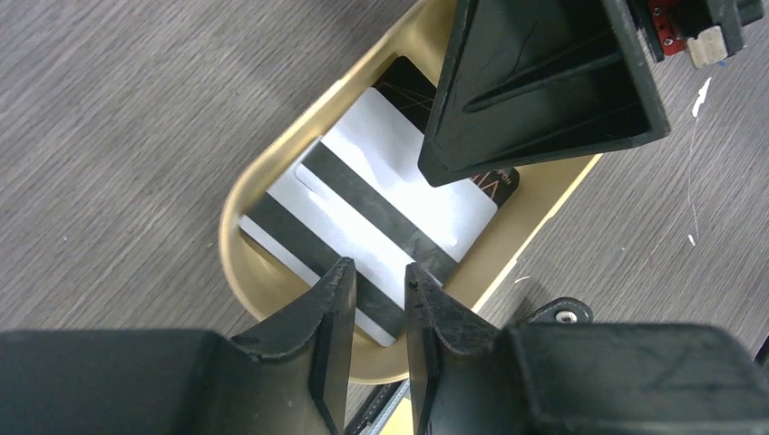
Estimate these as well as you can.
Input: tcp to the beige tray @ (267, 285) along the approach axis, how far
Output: 6 mm
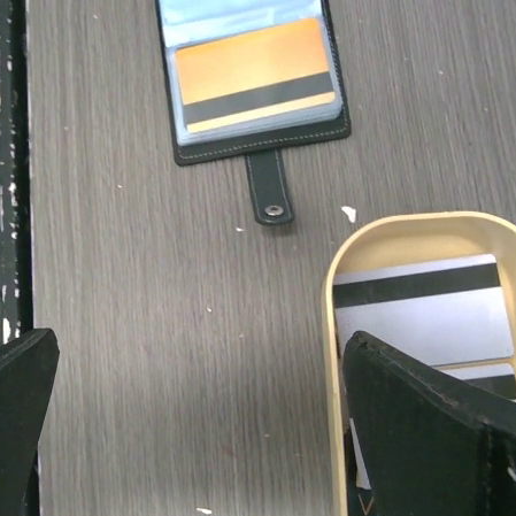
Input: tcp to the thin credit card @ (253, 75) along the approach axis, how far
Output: 193 mm
